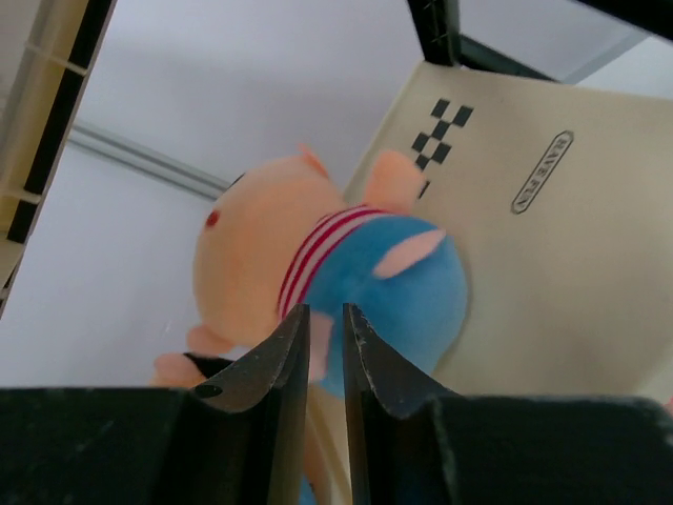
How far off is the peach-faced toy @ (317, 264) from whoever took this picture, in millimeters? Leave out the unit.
182
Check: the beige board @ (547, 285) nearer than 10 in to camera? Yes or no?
Yes
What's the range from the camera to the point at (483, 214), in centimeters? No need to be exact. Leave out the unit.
21
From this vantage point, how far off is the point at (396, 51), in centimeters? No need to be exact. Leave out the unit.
47
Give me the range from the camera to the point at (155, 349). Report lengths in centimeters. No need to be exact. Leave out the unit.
55
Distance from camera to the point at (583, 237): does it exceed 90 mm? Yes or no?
Yes
